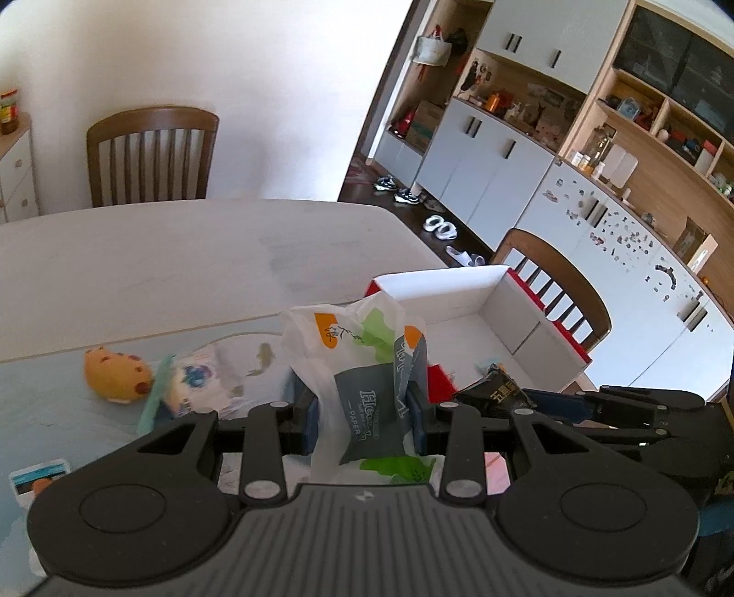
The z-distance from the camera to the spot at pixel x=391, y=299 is 0.166 m.
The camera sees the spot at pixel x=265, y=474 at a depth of 0.065 m.
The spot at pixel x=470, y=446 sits 0.076 m from the camera.
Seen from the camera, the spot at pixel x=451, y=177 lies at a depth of 2.436 m.
